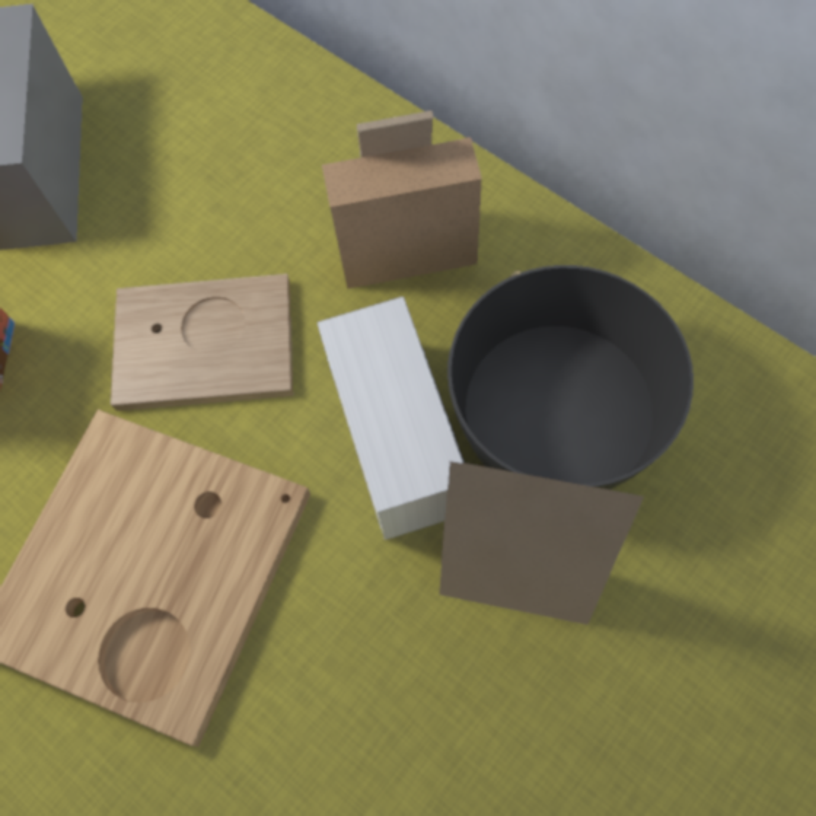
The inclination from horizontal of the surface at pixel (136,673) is 0°.
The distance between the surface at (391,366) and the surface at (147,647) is 21.7 centimeters.
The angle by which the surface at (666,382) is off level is 80°.
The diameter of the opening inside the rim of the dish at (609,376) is 13.6 centimeters.
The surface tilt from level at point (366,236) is 90°.
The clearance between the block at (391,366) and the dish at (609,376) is 0.6 centimeters.
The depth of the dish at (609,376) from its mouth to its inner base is 5.9 centimeters.
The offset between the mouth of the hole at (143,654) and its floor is 1.2 centimeters.
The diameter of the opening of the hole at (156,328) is 0.8 centimeters.
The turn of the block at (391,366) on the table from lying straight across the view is 72°.
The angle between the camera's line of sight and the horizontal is 68°.
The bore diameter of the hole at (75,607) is 1.2 centimeters.
